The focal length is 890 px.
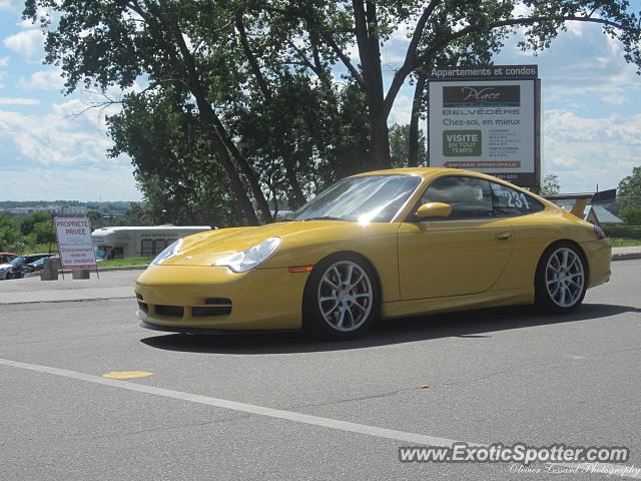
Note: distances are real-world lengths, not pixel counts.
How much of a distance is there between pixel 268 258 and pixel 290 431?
8.74 feet

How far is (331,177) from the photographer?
4131 cm

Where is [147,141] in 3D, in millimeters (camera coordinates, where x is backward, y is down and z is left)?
(-33375, -3682, 6449)

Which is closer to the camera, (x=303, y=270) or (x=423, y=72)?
(x=303, y=270)

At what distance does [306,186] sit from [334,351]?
38.6 metres

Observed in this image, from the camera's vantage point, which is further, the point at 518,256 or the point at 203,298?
the point at 518,256

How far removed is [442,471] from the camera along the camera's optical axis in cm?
386

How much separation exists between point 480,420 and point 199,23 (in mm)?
30874

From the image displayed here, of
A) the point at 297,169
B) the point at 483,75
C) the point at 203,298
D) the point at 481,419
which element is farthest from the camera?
the point at 297,169

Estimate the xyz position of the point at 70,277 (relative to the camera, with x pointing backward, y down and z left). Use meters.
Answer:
(-26.00, 1.06, 7.27)

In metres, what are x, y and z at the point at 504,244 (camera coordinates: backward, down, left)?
(-8.24, 0.03, -1.69)

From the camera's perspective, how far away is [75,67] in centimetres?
3316

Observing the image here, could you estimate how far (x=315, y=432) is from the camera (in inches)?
175

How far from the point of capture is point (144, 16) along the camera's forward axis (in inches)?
1321

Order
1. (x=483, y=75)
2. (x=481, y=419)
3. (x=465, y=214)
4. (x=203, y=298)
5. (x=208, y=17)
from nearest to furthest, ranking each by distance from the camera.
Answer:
1. (x=481, y=419)
2. (x=203, y=298)
3. (x=465, y=214)
4. (x=483, y=75)
5. (x=208, y=17)

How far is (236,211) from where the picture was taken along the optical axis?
67812 millimetres

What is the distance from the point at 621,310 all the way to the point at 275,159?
32.5 meters

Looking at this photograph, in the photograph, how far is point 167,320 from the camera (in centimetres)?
717

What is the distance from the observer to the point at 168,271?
732 centimetres

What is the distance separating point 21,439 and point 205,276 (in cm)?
277

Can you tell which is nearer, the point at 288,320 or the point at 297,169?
the point at 288,320

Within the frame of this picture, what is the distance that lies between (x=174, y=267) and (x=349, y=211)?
1638mm

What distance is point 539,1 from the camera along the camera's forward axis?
3183 centimetres
